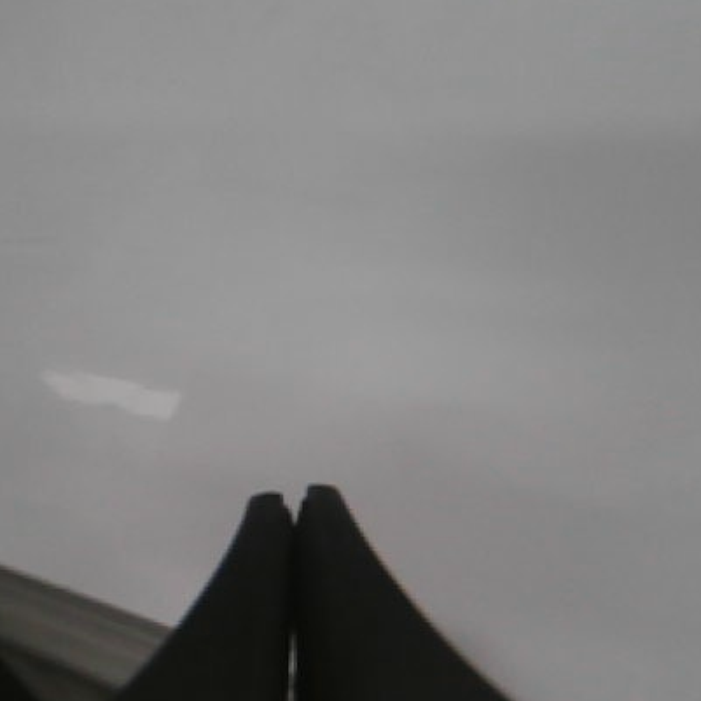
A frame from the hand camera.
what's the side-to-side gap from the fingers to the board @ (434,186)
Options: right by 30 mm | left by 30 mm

right by 30 mm

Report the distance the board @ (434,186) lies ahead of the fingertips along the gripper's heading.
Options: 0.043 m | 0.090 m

0.090 m

